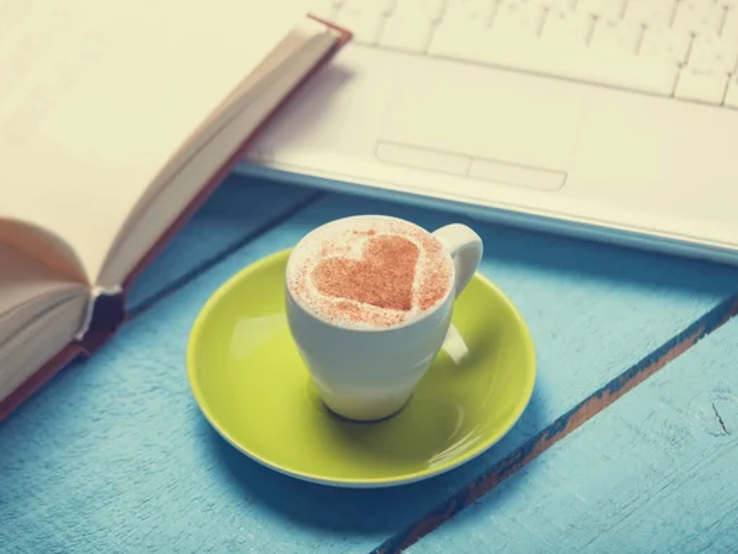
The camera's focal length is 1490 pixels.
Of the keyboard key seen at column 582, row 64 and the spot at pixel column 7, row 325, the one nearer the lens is the spot at pixel column 7, row 325.
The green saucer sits 55 centimetres from the camera.
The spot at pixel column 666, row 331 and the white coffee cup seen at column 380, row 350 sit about 15 centimetres from each other.
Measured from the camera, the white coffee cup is 51 centimetres away.
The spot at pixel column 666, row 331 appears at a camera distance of 60 centimetres.
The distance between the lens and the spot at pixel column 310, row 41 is 64 centimetres.
